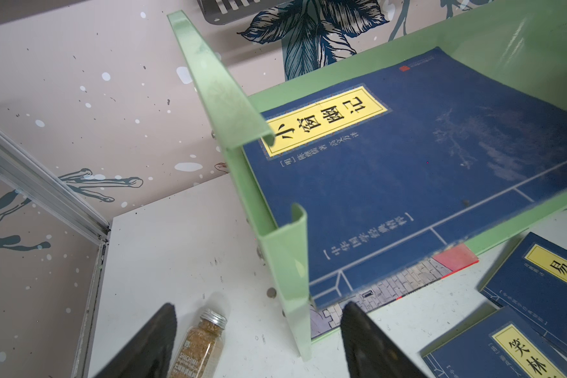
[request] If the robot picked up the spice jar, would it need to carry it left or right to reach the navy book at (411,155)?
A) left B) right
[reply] B
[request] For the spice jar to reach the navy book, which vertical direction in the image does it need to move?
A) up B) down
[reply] A
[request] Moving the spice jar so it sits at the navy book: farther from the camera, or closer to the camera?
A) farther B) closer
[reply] B
